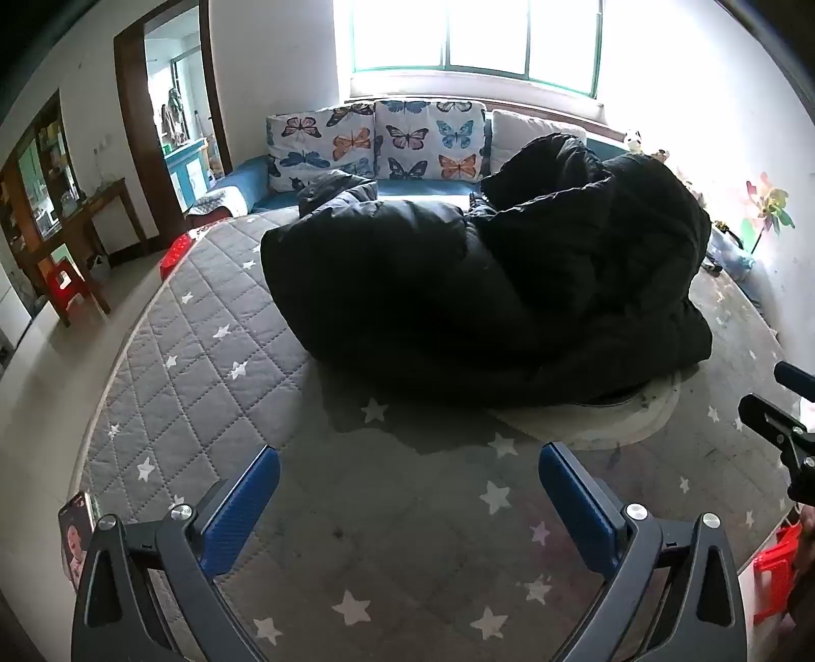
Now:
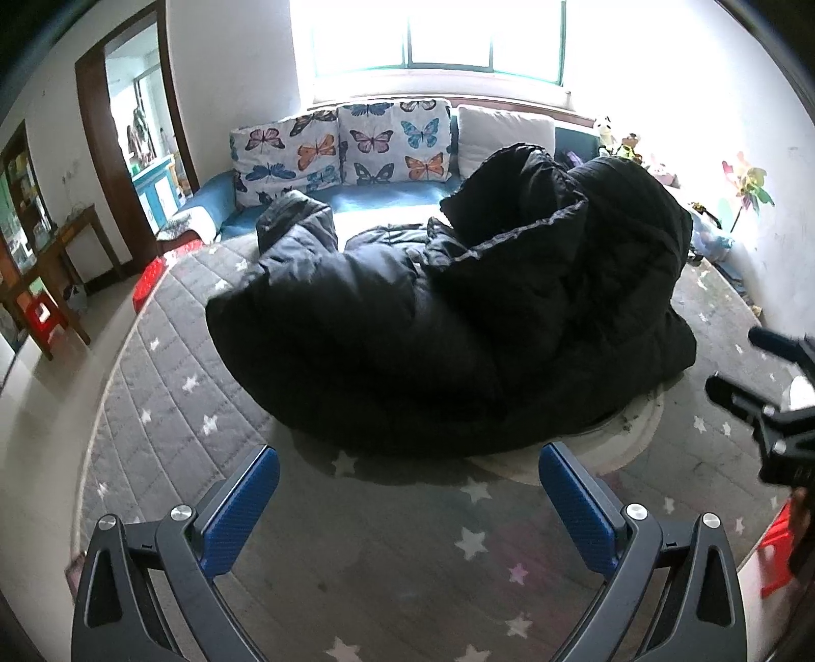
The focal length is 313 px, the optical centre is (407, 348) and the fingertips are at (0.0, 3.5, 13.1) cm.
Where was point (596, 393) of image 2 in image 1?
[623, 363]
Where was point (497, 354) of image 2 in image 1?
[534, 306]
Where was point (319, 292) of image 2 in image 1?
[381, 225]
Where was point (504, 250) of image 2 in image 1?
[543, 208]
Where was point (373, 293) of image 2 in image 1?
[430, 229]
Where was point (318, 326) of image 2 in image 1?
[377, 255]
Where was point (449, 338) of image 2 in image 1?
[494, 281]
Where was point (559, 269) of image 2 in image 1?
[591, 233]
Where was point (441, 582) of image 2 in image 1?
[463, 537]
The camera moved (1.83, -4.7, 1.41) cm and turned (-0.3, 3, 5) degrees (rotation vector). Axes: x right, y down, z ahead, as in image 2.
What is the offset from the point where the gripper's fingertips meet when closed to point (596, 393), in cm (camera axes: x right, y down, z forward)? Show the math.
Match in image 1: (623, 363)
Lens distortion: too large to triangulate
Depth ≈ 25.3 cm
Right of the camera ≈ 17.7 cm
Down from the camera ≈ 4.2 cm
From the fingertips = (right, down, depth) − fingertips = (17.7, 4.2, 25.3) − (0.0, 3.5, 13.1) = (17.7, 0.7, 12.2) cm
Between the fingers? no
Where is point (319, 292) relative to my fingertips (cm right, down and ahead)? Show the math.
Match in image 1: (381, 225)
Lens distortion: too large to triangulate
Depth ≈ 18.0 cm
Right of the camera ≈ -5.3 cm
Down from the camera ≈ -3.4 cm
From the fingertips = (right, down, depth) − fingertips = (-5.3, -3.4, 18.0) − (0.0, 3.5, 13.1) = (-5.3, -6.9, 4.9) cm
Between the fingers? no
